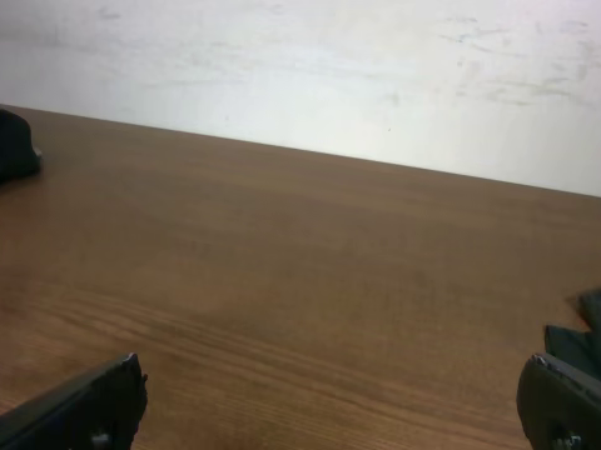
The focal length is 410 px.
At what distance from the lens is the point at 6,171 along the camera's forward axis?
0.529m

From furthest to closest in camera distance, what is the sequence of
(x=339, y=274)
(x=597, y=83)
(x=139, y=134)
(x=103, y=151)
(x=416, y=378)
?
(x=139, y=134)
(x=103, y=151)
(x=597, y=83)
(x=339, y=274)
(x=416, y=378)

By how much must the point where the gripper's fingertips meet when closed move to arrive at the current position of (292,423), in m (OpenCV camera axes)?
(-0.012, 0.094, 0.169)

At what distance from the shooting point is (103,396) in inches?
3.22

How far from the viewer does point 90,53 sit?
69.3 centimetres

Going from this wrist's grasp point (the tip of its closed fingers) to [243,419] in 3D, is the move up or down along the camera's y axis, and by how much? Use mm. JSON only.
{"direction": "down", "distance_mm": 92}

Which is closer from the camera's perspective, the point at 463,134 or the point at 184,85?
the point at 463,134

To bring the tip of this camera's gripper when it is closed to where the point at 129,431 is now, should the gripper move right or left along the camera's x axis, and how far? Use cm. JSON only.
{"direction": "left", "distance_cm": 4.5}

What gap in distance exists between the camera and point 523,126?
1.745ft

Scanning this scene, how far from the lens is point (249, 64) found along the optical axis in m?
0.614

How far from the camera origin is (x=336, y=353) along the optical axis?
312mm

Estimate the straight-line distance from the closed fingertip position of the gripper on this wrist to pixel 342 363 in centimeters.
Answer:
22.2

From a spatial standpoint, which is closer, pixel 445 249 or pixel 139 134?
pixel 445 249

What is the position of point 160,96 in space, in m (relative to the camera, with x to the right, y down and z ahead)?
(-0.230, -0.213, 0.692)

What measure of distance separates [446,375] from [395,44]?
16.96 inches

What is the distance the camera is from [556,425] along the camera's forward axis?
0.077 meters

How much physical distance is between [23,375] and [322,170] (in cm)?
41.6

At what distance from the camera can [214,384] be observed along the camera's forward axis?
0.950 feet

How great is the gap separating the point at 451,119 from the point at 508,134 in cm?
8.2

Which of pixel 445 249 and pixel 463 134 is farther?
pixel 463 134

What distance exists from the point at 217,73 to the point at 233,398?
0.510 m

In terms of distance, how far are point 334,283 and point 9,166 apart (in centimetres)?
44.0

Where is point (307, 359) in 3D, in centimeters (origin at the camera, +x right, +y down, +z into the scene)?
(0.6, 10.2, 30.8)

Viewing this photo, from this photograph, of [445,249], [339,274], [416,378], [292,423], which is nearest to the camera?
[292,423]

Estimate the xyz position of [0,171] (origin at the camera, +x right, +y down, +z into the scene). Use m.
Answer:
(-0.365, -0.065, 0.521)

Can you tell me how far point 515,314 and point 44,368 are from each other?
37.7cm

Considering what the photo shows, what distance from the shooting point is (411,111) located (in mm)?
572
